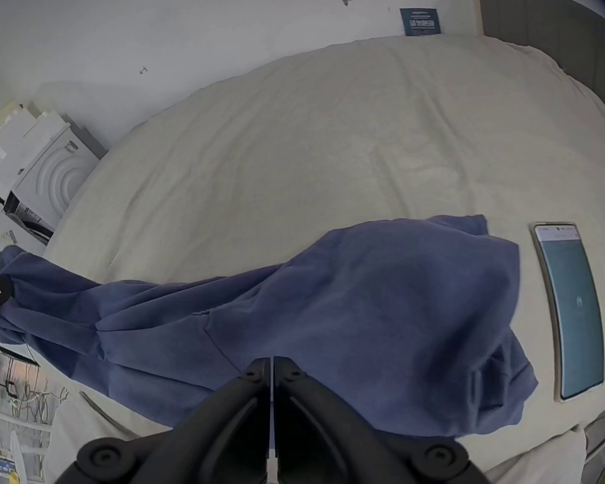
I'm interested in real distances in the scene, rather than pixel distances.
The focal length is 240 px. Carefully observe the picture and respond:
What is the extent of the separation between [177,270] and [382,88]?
1.472 feet

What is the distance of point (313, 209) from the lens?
25.2cm

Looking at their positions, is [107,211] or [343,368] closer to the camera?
[343,368]

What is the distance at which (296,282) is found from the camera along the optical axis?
18.9 centimetres

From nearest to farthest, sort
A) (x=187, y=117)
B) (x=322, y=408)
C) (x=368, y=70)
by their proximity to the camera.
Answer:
(x=322, y=408), (x=368, y=70), (x=187, y=117)

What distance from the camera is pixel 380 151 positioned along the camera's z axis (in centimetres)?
27.3

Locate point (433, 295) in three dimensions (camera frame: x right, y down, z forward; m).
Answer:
(0.087, 0.033, 0.140)

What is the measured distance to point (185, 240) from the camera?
0.939 feet

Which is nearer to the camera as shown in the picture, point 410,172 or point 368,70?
point 410,172

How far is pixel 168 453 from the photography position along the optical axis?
3.5cm

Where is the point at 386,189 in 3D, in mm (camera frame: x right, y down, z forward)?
(90, -56, 239)

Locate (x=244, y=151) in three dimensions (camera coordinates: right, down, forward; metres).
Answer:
(-0.091, -0.149, 0.361)

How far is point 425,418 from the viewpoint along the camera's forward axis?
0.11 meters

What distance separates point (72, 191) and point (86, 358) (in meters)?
1.29

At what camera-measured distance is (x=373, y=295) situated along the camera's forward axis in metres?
0.15

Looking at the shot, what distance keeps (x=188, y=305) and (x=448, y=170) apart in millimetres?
313

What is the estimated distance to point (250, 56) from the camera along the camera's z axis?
0.84 meters

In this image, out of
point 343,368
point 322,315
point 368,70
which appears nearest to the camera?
point 343,368

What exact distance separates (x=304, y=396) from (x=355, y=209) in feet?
0.64

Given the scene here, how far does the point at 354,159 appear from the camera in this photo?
0.911 ft

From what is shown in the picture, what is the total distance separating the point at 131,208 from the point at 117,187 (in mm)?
220

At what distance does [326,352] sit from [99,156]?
5.718 ft

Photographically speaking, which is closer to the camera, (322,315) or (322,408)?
(322,408)
